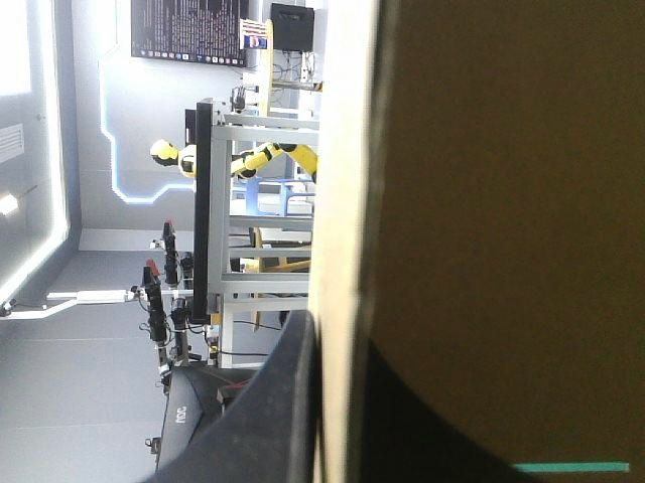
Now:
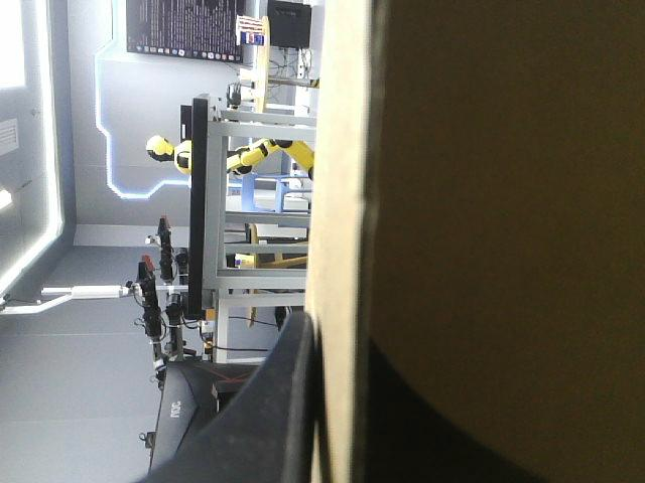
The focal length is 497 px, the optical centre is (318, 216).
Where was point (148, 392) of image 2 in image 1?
[154, 398]
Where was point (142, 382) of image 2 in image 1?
[148, 388]
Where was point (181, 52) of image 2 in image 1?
[185, 57]
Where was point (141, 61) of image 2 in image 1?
[146, 66]
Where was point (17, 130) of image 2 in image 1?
[23, 135]
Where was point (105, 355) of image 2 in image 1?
[110, 360]
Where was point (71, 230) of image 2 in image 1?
[76, 235]
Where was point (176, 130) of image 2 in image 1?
[181, 134]
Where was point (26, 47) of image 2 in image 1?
[31, 53]
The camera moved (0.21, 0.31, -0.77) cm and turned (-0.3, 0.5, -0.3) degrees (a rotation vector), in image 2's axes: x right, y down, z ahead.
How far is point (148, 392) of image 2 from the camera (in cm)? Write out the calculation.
Match in image 1: (154, 398)
Lens distortion: small
Without the rotation = (154, 398) rotated by (0.3, -0.5, 0.3) degrees = (149, 395)
Parallax in y = 395 - 392 = 3 px, too small to triangulate
Depth ≈ 428.8 cm
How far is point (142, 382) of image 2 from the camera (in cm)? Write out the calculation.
Match in image 1: (148, 388)
Lens distortion: small
Without the rotation = (148, 388) rotated by (0.3, -0.5, 0.3) degrees = (143, 385)
Parallax in y = 385 - 382 = 3 px, too small to triangulate
Depth ≈ 437.8 cm
